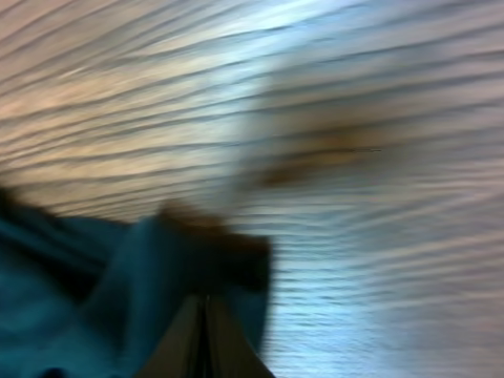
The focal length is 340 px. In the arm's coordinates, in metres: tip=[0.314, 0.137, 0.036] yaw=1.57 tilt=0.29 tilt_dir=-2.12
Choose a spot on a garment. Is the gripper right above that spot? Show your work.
Garment: at (48, 294)
Spot straight below the gripper: (231, 243)
Gap right in the picture ≈ -0.073 m
Gap up in the picture ≈ -0.023 m
Picture right, in the arm's axes = (cos(yaw), sin(yaw)) = (cos(1.57), sin(1.57)) = (0.001, 1.000)
Picture up, in the arm's axes = (-sin(yaw), cos(yaw)) = (-1.000, 0.001)
Move = gap right · picture right + gap up · picture up = -0.073 · (0.001, 1.000) + (-0.023) · (-1.000, 0.001) = (0.023, -0.073) m
Goal = tip + move = (0.314, 0.137) + (0.023, -0.073) = (0.337, 0.064) m
Length of the move = √(0.023² + (-0.073)²) = 0.077 m
Lined up (within 0.02 m)? 0.077 ≥ 0.02, so no
